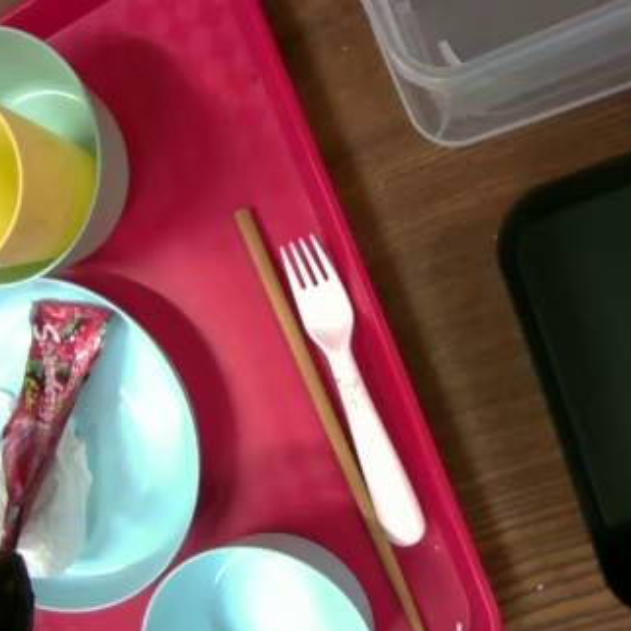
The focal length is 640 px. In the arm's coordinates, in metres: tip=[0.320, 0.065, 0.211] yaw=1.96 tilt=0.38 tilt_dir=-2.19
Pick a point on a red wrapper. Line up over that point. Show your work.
Red wrapper: at (69, 324)
Going straight down, the gripper lands at: (431, 375)
Offset right in the picture ≈ -0.189 m
Offset up in the picture ≈ 0.021 m
Picture right, in the arm's axes = (cos(yaw), sin(yaw)) = (cos(1.96), sin(1.96)) = (-0.379, 0.925)
Picture up, in the arm's axes = (-sin(yaw), cos(yaw)) = (-0.925, -0.379)
Move = offset right · picture right + offset up · picture up = -0.189 · (-0.379, 0.925) + 0.021 · (-0.925, -0.379) = (0.052, -0.183) m
New position = tip + move = (0.320, 0.065) + (0.052, -0.183) = (0.372, -0.118) m
Length of the move = √(0.052² + (-0.183)²) = 0.190 m
Lined up before moving (within 0.02 m)? 0.190 ≥ 0.02, so no
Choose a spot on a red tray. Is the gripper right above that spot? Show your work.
Red tray: at (173, 57)
Going straight down, the gripper lands at: (431, 375)
Offset right in the picture ≈ -0.132 m
Offset up in the picture ≈ 0.156 m
Picture right, in the arm's axes = (cos(yaw), sin(yaw)) = (cos(1.96), sin(1.96)) = (-0.379, 0.925)
Picture up, in the arm's axes = (-sin(yaw), cos(yaw)) = (-0.925, -0.379)
Move = offset right · picture right + offset up · picture up = -0.132 · (-0.379, 0.925) + 0.156 · (-0.925, -0.379) = (-0.094, -0.181) m
New position = tip + move = (0.320, 0.065) + (-0.094, -0.181) = (0.226, -0.116) m
Length of the move = √((-0.094)² + (-0.181)²) = 0.204 m
Lined up (within 0.02 m)? 0.204 ≥ 0.02, so no
